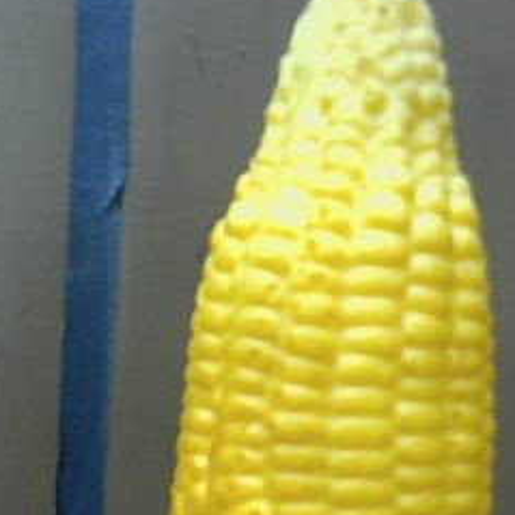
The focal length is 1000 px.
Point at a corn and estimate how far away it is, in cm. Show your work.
Location: (335, 472)
Edges: (183, 407), (495, 423)
Size in the image = √((495 - 183)² + (423 - 407)²) = 312 px
Actual size ≈ 4.4 cm
Distance = focal length · actual size / size in the image = 1000 · 4.4 / 312 = 14.1 cm
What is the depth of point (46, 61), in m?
0.18
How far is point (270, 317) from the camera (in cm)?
13.3
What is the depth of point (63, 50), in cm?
18.1
